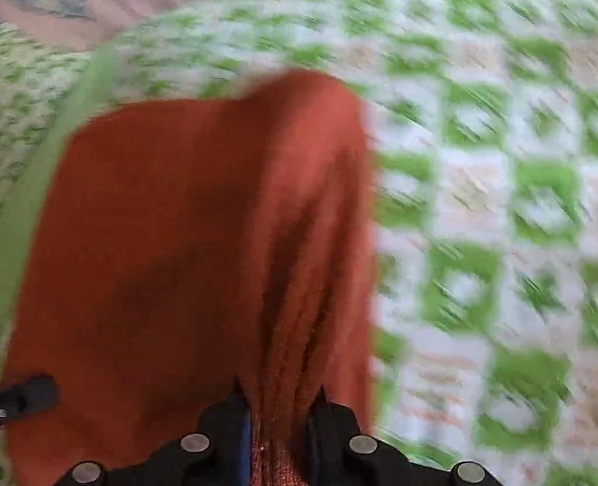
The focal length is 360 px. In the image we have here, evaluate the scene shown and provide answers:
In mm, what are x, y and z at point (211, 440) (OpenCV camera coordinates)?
(-21, 47, 74)

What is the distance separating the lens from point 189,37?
309 mm

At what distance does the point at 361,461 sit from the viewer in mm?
69

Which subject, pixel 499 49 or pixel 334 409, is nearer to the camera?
pixel 334 409

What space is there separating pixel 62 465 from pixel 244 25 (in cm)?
36.4

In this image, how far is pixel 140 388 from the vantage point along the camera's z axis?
157 mm

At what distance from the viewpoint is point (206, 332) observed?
0.506 feet

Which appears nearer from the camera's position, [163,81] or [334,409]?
[334,409]

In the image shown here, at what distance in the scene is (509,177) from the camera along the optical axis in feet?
0.514

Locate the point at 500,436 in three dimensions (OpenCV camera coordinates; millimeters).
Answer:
(90, 81, 120)

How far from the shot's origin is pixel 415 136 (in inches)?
7.17

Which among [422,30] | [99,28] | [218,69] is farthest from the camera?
[99,28]

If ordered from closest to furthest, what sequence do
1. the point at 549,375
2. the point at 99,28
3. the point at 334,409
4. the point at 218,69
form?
1. the point at 334,409
2. the point at 549,375
3. the point at 218,69
4. the point at 99,28

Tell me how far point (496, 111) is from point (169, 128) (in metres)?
0.198

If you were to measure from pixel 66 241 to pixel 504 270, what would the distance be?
26.4 cm

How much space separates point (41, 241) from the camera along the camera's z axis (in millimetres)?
218

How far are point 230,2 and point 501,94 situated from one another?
0.264 metres

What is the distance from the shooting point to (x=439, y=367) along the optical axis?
145 mm

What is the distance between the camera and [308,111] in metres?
0.149

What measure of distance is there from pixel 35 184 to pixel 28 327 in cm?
32.5

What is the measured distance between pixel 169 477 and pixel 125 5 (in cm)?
52.6

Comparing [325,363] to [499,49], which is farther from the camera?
[499,49]

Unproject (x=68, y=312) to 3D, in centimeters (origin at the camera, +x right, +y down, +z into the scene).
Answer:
(-14.6, 4.1, 18.7)
